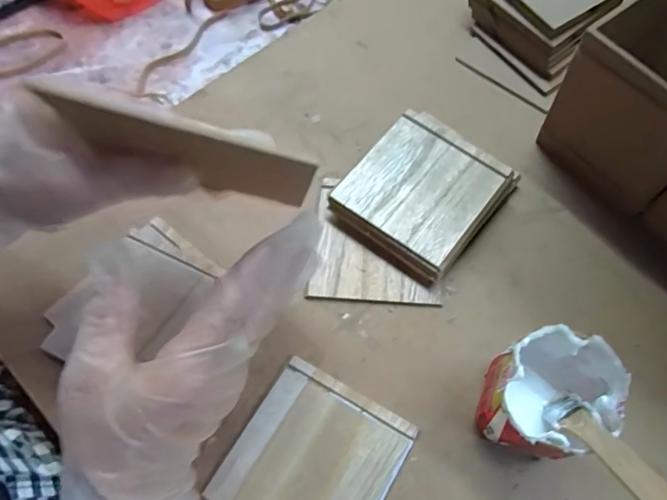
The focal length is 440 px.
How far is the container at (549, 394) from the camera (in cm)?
28.0
